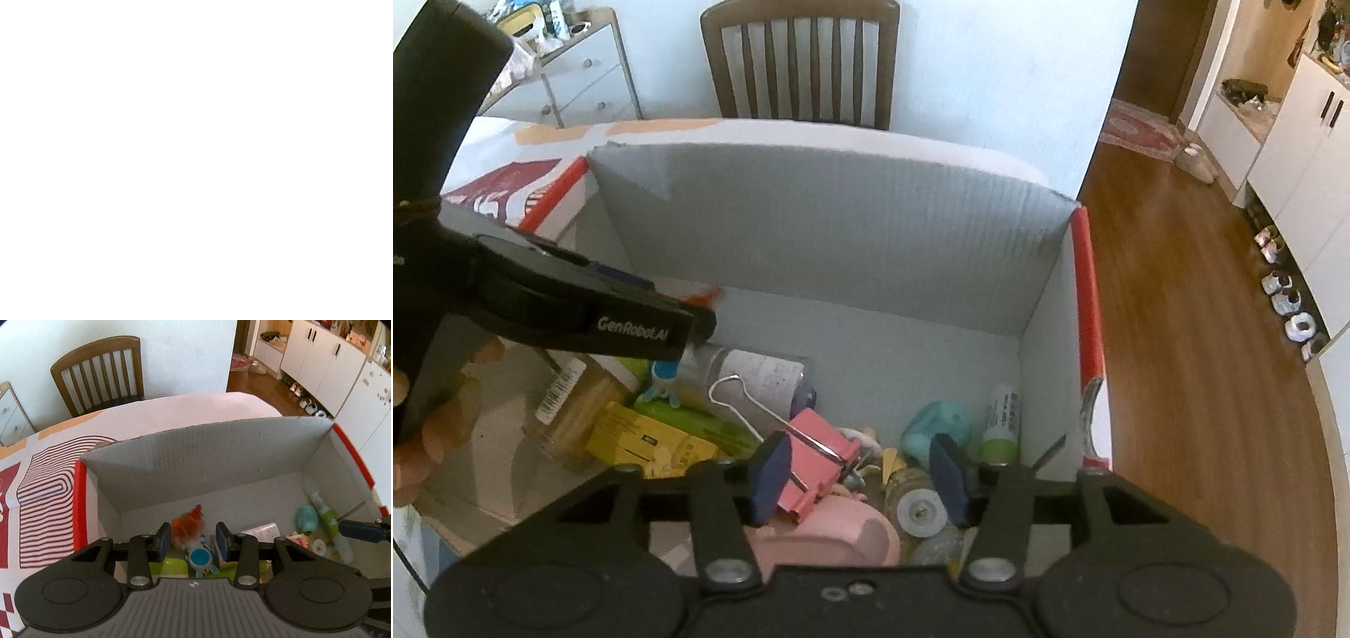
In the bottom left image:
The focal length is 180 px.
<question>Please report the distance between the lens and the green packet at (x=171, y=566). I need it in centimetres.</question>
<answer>14.7 cm.</answer>
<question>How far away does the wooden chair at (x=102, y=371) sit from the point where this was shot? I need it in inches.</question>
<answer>28.5 in.</answer>
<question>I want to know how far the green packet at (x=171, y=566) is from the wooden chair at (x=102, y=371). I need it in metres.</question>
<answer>0.969 m.</answer>
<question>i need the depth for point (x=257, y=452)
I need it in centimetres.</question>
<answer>18.7 cm.</answer>
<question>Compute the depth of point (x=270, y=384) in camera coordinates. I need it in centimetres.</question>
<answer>187.7 cm.</answer>
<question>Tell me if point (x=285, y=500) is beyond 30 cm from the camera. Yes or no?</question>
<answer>No.</answer>
